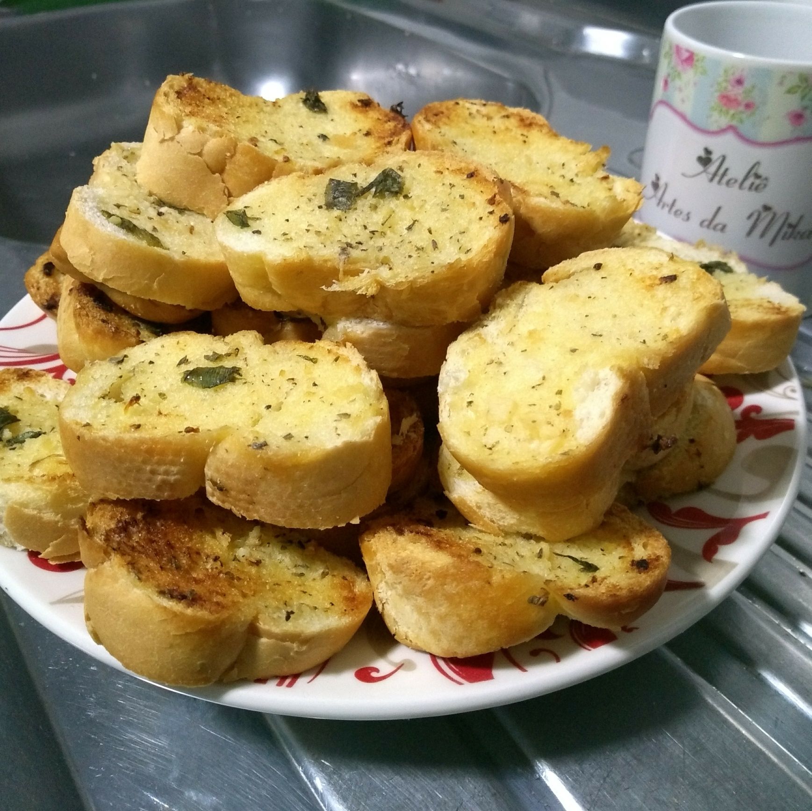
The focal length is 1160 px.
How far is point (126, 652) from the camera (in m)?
0.287
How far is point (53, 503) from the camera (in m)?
0.314
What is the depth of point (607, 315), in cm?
32.8
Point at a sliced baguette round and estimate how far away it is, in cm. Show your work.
Location: (233, 427)
Edges: (60, 412), (389, 442)
Apparent span = sqrt((389 - 60)^2 + (442 - 412)^2) = 330 px
Real span ≈ 8.8 cm
Depth = focal length * real span / apparent span = 1160 * 8.8 / 330 = 30.9 cm
